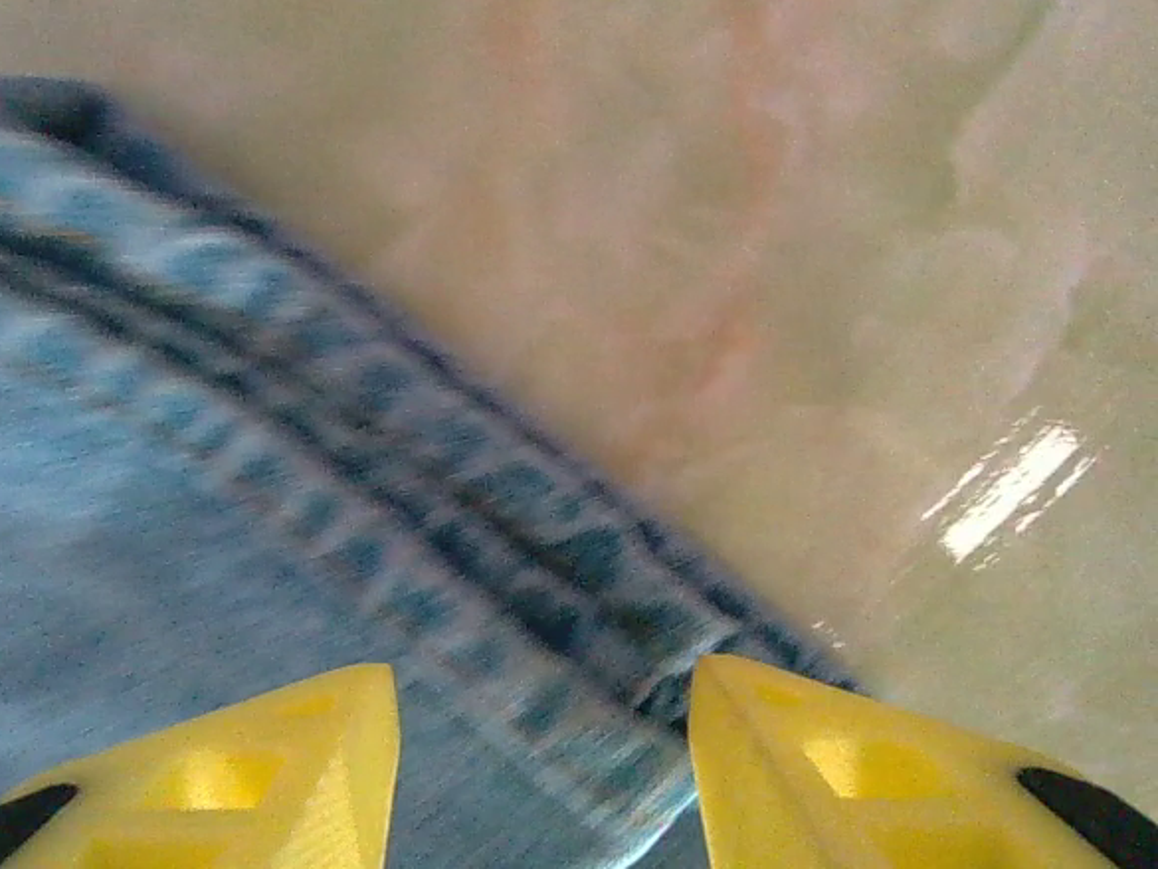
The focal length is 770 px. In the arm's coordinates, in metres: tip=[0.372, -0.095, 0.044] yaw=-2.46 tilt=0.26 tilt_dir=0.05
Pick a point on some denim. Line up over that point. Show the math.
Denim: at (196, 482)
Spot straight below the gripper: (579, 583)
Error right in the image ≈ -0.062 m
Error up in the image ≈ 0.014 m
Image right, in the arm's axes = (cos(yaw), sin(yaw)) = (cos(-2.46), sin(-2.46)) = (-0.777, -0.630)
Image up, in the arm's axes = (-sin(yaw), cos(yaw)) = (0.630, -0.777)
Move = error right · image right + error up · image up = -0.062 · (-0.777, -0.630) + 0.014 · (0.630, -0.777) = (0.057, 0.028) m
Target = tip + move = (0.372, -0.095) + (0.057, 0.028) = (0.429, -0.067) m
Length of the move = √(0.057² + 0.028²) = 0.064 m
Already lined up (within 0.02 m)? 0.064 ≥ 0.02, so no
